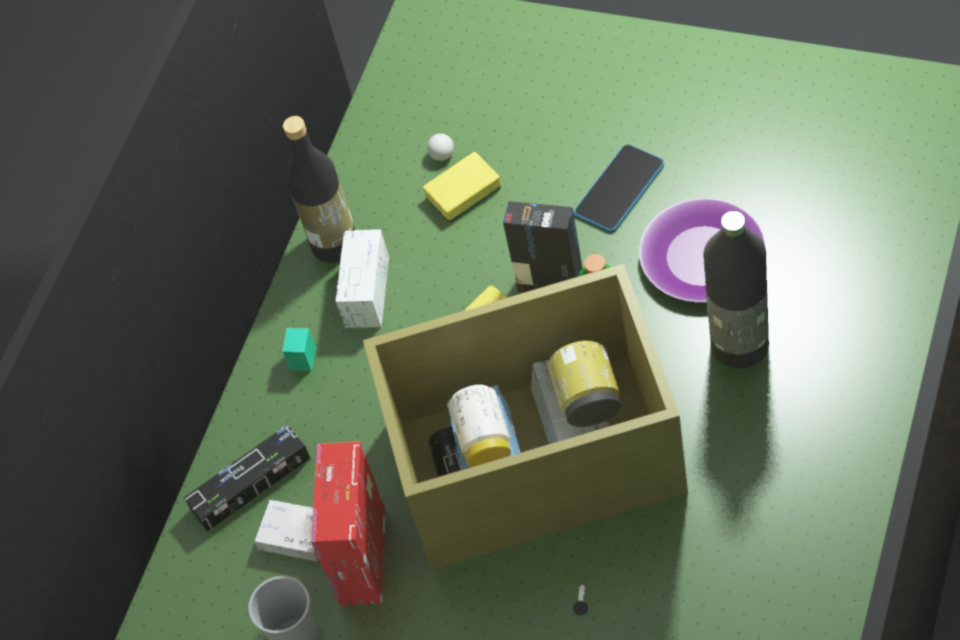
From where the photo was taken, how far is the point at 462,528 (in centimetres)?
275.9

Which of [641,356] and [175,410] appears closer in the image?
[641,356]

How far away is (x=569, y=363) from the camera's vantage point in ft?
9.187

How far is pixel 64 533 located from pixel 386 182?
2.466ft

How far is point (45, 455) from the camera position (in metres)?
2.908

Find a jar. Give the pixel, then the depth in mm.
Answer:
[479,425], 2734 mm

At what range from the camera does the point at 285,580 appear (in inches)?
107.79

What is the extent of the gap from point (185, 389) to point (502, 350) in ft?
2.281

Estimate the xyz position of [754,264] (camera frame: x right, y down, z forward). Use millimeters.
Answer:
(377, -76, 2746)

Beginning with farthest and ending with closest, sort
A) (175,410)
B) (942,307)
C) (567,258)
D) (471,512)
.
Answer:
(175,410)
(567,258)
(471,512)
(942,307)

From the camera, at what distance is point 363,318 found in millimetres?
3054

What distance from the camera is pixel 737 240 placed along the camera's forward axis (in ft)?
8.928

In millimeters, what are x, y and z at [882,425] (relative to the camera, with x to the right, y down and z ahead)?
(575, 151, 2859)

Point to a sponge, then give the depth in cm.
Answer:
[462,187], 315.7 cm

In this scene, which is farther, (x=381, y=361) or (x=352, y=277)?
(x=352, y=277)

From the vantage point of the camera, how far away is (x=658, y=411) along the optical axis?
9.125 feet

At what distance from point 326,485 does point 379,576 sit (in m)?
0.186

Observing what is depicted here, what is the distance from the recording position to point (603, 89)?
326.7cm

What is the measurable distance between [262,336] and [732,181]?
77.1cm
